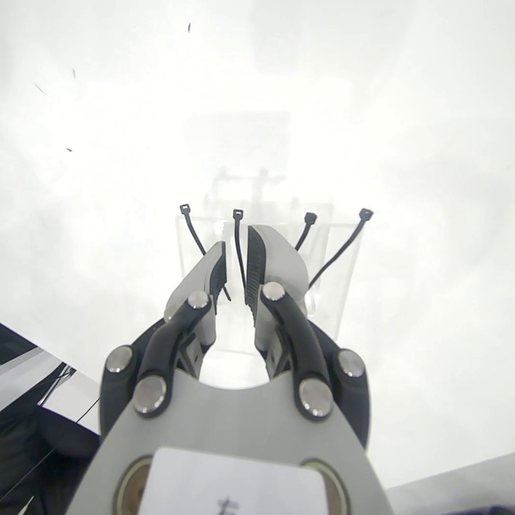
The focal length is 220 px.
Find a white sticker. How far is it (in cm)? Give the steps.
Pixel: (187, 482)
Endpoints: (147, 481), (323, 481)
Size in pixels = 323 − 147 = 176 px
Actual size ≈ 3.6 cm
Distance = focal length × actual size ÷ size in pixels = 220 × 3.6 ÷ 176 = 4.5 cm
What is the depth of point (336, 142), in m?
0.127
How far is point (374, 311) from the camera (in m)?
0.163
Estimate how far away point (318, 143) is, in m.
0.129
